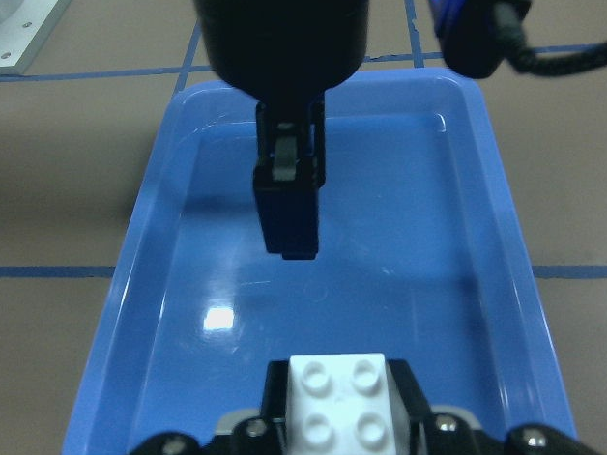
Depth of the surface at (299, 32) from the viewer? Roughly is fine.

5 inches

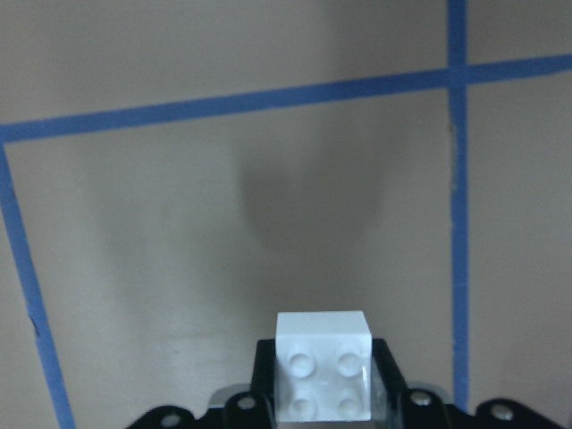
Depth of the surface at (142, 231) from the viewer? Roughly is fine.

9 inches

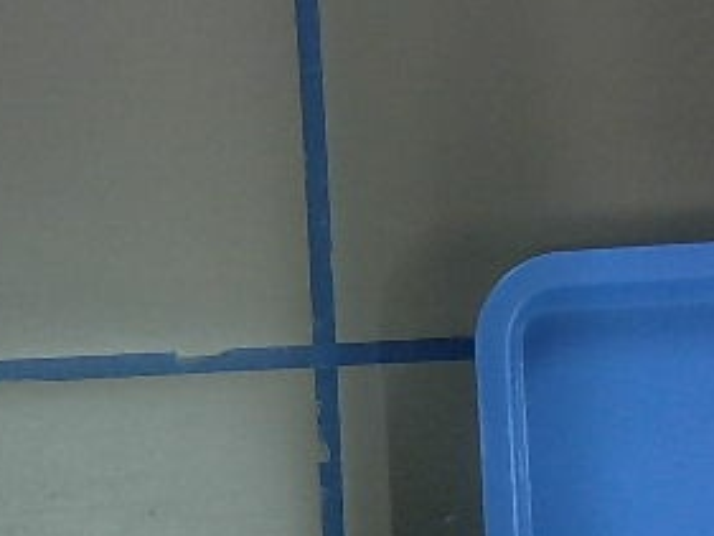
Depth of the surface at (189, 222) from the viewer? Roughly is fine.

20 inches

